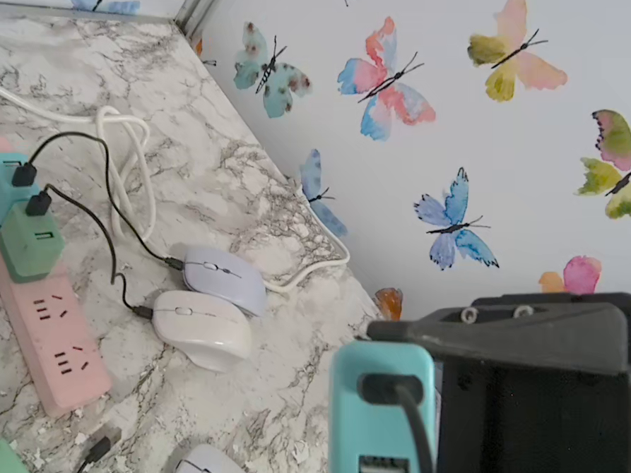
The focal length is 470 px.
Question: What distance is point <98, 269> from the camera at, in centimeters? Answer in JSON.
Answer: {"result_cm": 42.5}

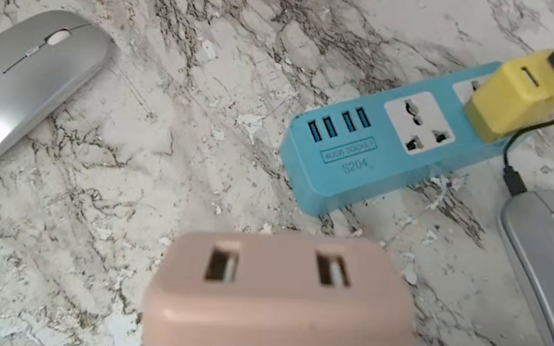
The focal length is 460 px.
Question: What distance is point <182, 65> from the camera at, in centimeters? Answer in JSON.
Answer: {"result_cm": 30.1}

